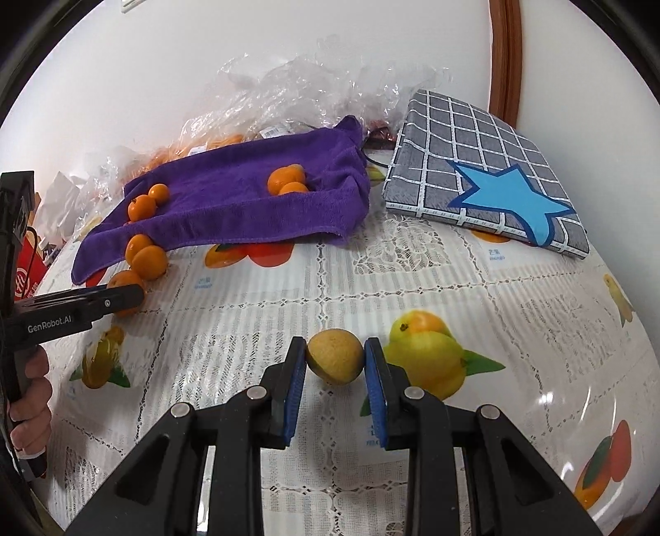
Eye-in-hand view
Input: how far apart the spot at pixel column 352, row 456 and the spot at pixel column 348, row 96
I need it in centimeters. Use a full sentence.
Output: In the real scene, the spot at pixel column 352, row 456 and the spot at pixel column 348, row 96 are separated by 42.7 cm, point to point.
Input: How much more distant from the viewpoint is the spot at pixel column 348, row 96 than the spot at pixel column 352, row 456? I need it in centimeters. Use a full sentence.
Output: Along the viewing axis, the spot at pixel column 348, row 96 lies beyond the spot at pixel column 352, row 456 by 21.8 cm.
Input: Please estimate how far the spot at pixel column 502, row 187 lies from the spot at pixel column 420, row 392. I need it in centimeters. Use a full sentence.
Output: The Euclidean distance from the spot at pixel column 502, row 187 to the spot at pixel column 420, row 392 measures 26.1 cm.
Input: Say the depth of the spot at pixel column 340, row 82. I need it in centimeters. Use a full sentence.
Output: The camera sees the spot at pixel column 340, row 82 at a depth of 30.7 cm.
